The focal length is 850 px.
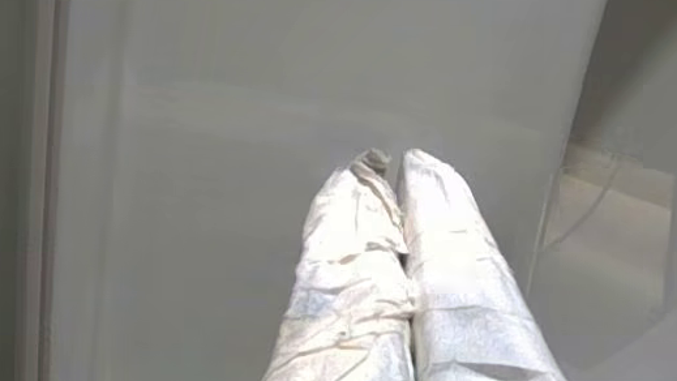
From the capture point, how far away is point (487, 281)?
0.10 meters

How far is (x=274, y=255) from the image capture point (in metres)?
0.13

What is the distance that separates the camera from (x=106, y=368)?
126 millimetres

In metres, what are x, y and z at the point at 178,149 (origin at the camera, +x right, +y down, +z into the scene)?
(-0.023, -0.006, 0.118)

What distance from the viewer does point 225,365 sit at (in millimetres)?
136

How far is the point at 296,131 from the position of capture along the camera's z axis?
0.411 ft

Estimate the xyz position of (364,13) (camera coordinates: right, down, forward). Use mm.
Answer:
(3, -25, 123)

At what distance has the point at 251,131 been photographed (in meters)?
0.12

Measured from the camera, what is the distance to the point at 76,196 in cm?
11.3

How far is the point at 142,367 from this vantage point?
5.06 inches

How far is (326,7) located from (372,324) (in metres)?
0.05

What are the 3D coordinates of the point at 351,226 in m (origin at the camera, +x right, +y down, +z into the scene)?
(0.001, 0.004, 0.106)

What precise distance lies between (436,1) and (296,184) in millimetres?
34

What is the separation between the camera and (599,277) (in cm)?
26.2
